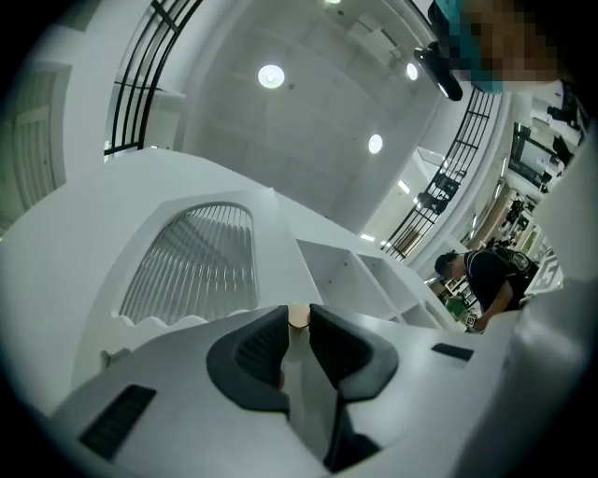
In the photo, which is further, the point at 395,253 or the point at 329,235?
the point at 395,253

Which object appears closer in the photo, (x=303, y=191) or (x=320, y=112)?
(x=320, y=112)

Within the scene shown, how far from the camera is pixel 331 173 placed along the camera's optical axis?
4.532 m

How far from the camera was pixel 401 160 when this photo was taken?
4201 millimetres

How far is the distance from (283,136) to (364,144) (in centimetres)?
262.5

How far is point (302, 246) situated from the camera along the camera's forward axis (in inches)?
20.27

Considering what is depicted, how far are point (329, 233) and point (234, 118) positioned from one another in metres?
3.854

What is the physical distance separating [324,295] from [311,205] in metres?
4.709

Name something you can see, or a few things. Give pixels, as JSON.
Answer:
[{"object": "door", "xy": [196, 265]}, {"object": "small tan knob", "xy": [299, 316]}]

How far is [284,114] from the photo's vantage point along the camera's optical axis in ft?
10.089

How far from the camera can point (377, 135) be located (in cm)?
355.0

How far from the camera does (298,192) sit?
471.4 centimetres

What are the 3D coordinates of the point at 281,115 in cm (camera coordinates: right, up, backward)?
(-45.6, 328.8, -308.1)

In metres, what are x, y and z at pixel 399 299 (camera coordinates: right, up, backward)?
(0.523, -0.323, -0.608)

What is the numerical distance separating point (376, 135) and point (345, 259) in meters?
4.939

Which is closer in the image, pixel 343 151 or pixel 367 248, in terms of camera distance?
pixel 367 248

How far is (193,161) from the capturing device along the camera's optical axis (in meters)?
1.476

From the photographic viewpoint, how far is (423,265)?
11.150 ft
